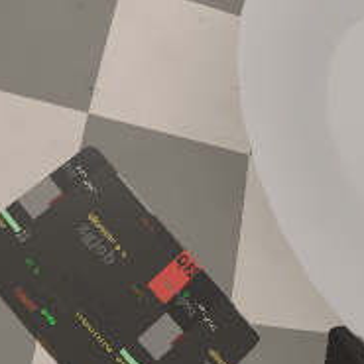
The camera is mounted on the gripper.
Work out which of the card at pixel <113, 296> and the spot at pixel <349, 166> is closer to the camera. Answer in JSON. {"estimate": "card at pixel <113, 296>"}
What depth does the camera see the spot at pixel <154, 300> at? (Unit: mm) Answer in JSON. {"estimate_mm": 153}
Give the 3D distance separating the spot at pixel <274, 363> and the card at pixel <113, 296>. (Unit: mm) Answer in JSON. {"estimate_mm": 59}
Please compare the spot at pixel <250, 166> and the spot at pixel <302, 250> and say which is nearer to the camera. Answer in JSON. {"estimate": "spot at pixel <302, 250>"}
